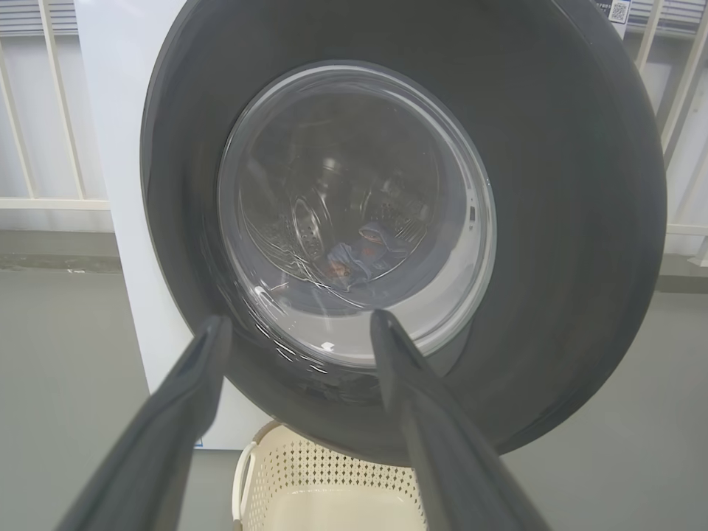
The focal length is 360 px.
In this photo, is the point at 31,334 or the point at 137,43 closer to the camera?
the point at 137,43

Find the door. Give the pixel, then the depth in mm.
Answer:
(575,221), 265 mm

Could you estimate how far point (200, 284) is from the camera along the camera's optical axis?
45.5cm

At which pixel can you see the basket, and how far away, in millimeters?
[310, 479], 597 millimeters

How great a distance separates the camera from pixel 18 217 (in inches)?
52.20

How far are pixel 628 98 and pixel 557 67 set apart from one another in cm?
4.5

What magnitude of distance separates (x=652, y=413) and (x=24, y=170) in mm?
2115

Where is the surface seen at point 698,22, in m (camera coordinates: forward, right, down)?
(1.362, 1.219, -0.864)

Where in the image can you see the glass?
(362, 255)

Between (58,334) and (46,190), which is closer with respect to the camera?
(58,334)

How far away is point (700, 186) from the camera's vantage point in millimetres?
1590

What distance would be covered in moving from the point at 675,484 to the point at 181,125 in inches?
39.86

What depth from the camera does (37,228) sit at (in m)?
1.350

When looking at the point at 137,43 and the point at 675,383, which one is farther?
the point at 675,383

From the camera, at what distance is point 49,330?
92.2 centimetres

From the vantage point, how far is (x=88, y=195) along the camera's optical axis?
1.307m

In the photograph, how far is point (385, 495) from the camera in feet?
1.987

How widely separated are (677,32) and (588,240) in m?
1.698

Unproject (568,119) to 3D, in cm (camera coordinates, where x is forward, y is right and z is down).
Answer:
(24.9, 13.8, -9.4)

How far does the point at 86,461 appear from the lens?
57.4cm
